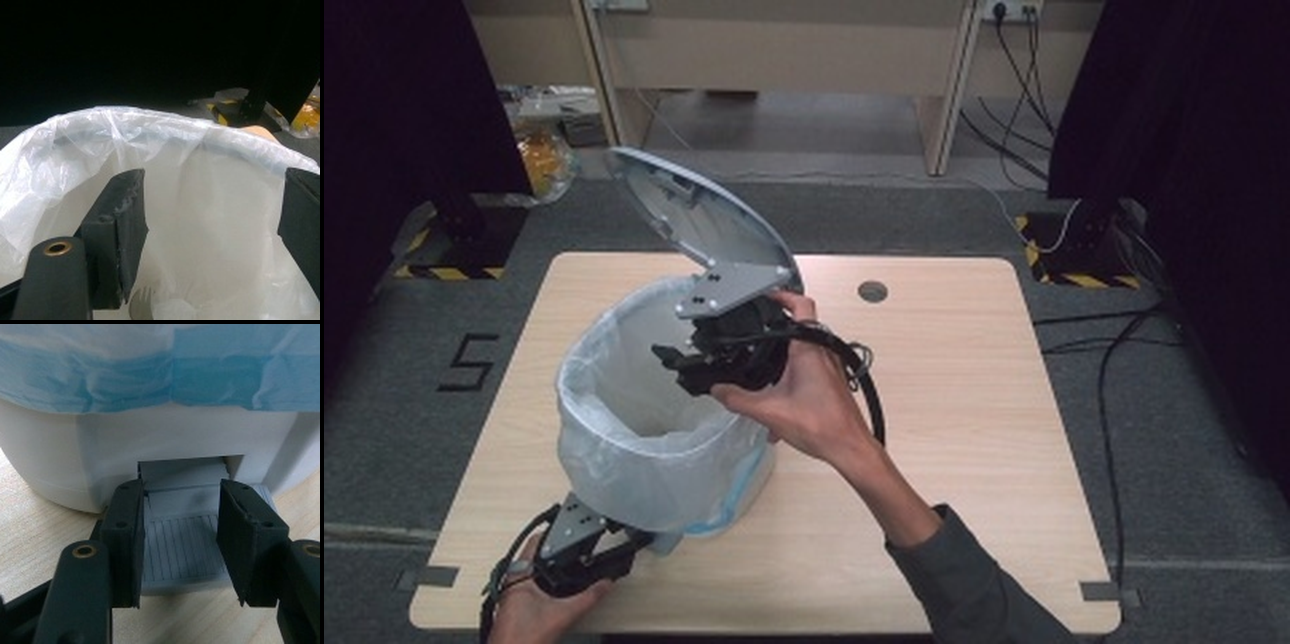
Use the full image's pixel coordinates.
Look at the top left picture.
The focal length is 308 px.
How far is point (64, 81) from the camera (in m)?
1.186
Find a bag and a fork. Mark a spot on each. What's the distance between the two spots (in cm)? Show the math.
Bag: at (28, 183), depth: about 16.3 cm
Fork: at (140, 310), depth: about 30.4 cm
Gap across the image: about 13.9 cm
Depth gap = 30.4 - 16.3 = 14.1 cm
Total distance = sqrt(gap across the image^2 + depth gap^2) = sqrt(13.9^2 + 14.1^2) = 19.8 cm
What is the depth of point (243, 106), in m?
1.589
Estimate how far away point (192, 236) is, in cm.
26.2
